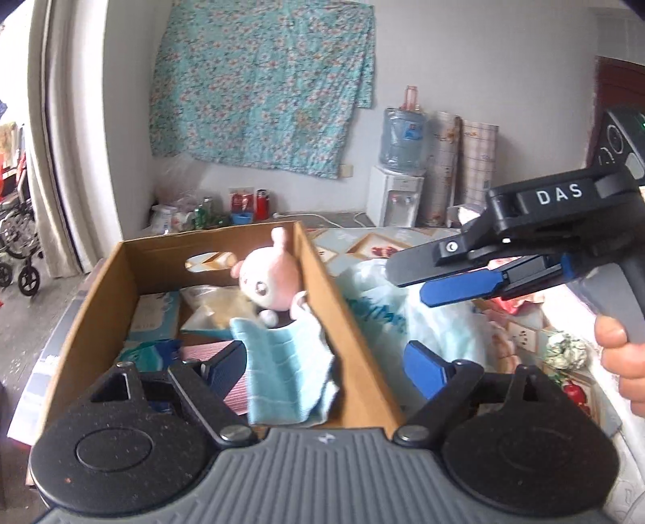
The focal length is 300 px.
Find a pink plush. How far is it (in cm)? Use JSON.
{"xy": [269, 273], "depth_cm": 40.7}
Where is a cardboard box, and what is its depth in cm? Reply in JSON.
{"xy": [142, 266], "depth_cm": 43.7}
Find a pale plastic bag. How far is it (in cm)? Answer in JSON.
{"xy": [390, 315], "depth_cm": 32.6}
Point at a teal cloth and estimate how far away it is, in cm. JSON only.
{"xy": [263, 84], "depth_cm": 153.2}
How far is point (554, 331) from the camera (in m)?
0.45
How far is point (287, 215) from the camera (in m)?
2.03
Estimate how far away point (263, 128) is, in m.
1.68
